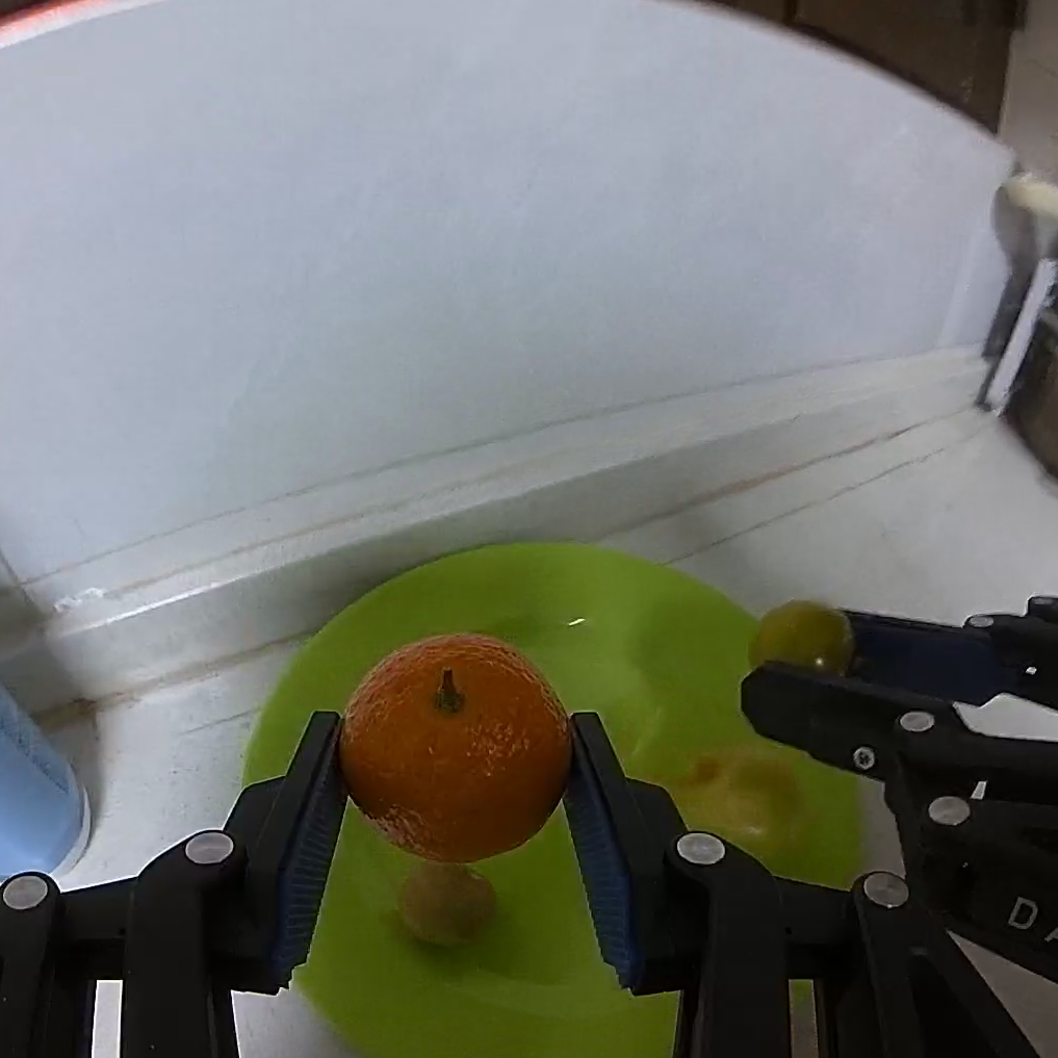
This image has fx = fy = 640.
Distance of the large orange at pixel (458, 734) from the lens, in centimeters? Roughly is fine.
about 9 cm
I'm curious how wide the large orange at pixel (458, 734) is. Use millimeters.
about 37 mm
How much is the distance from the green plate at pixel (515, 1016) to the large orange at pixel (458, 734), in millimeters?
about 128 mm
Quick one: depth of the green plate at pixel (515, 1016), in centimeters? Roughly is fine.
about 16 cm
